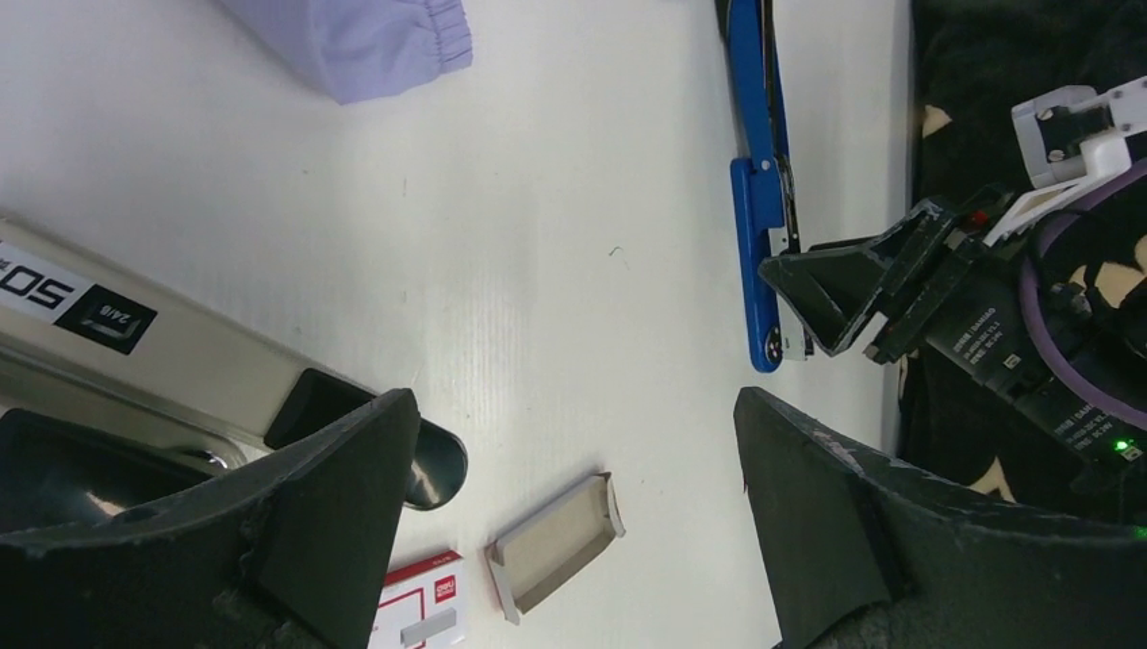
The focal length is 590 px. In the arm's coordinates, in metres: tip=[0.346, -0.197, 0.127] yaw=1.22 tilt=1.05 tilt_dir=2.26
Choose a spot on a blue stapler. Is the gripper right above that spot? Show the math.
Blue stapler: at (762, 175)
Spot straight below the gripper: (387, 365)
Gap right in the image ≈ 0.241 m
Gap up in the image ≈ 0.105 m
Image right, in the arm's axes = (cos(yaw), sin(yaw)) = (cos(1.22), sin(1.22)) = (0.344, 0.939)
Image up, in the arm's axes = (-sin(yaw), cos(yaw)) = (-0.939, 0.344)
Move = gap right × image right + gap up × image up = 0.241 × (0.344, 0.939) + 0.105 × (-0.939, 0.344) = (-0.016, 0.262) m
Goal = tip + move = (0.346, -0.197) + (-0.016, 0.262) = (0.330, 0.065) m
Distance to move = √((-0.016)² + 0.262²) = 0.262 m
Lined up (within 0.02 m)? 0.262 ≥ 0.02, so no
